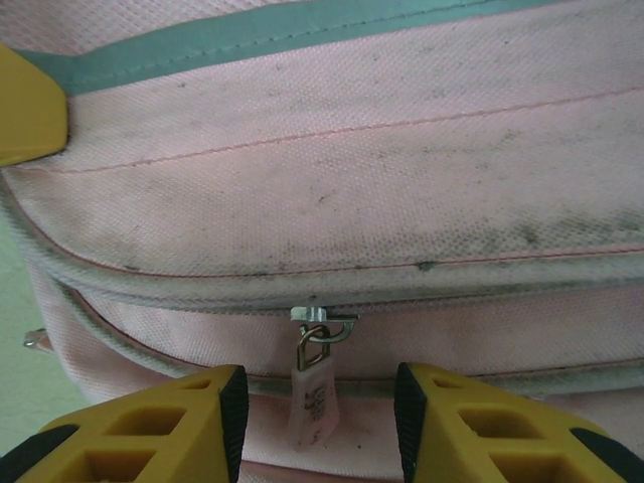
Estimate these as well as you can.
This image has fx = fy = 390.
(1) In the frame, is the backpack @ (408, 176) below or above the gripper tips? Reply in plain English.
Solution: In the frame, the backpack @ (408, 176) is above the gripper tips.
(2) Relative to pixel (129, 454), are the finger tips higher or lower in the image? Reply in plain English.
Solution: In the image, the finger tips appear higher than pixel (129, 454).
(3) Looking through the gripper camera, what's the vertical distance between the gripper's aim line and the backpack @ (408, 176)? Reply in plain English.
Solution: The gripper's vertical error to the backpack, expressed in its own frame, is 4.7 cm up.
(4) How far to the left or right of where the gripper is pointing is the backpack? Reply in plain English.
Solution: The horizontal offset in the image from the tool tip to the backpack is 1.8 cm to the right.
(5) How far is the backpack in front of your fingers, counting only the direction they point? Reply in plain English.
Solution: In the gripper's forward direction, the gap from the tips to the backpack measures 1.7 cm.
